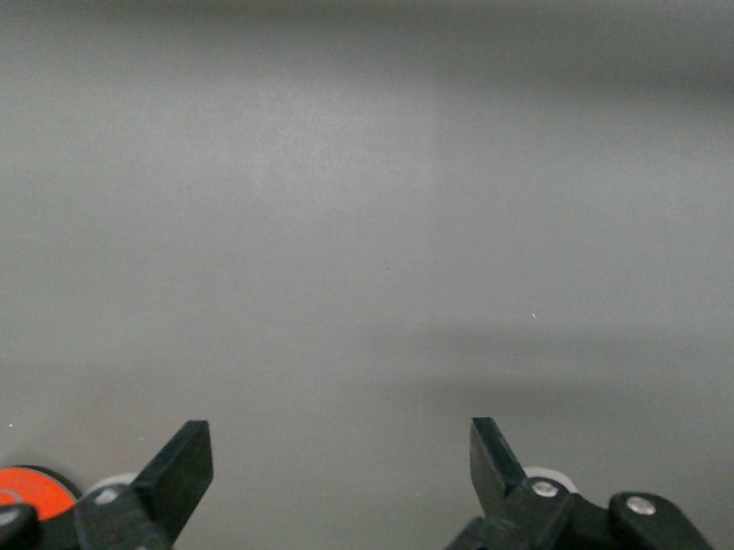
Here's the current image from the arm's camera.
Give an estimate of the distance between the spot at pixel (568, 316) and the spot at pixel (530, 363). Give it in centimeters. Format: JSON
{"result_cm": 7.5}
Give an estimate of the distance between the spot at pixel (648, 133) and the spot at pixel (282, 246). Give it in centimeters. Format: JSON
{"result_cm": 45.9}
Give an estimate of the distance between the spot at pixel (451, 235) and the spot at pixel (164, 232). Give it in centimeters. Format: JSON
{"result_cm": 36.2}
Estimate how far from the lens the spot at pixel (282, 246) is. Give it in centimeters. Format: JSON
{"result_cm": 55.9}
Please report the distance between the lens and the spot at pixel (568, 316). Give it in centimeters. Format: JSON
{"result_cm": 55.2}
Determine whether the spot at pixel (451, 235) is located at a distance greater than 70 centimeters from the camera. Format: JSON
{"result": false}
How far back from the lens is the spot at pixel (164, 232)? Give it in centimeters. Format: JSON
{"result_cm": 56.4}
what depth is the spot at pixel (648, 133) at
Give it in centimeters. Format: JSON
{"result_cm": 51.9}
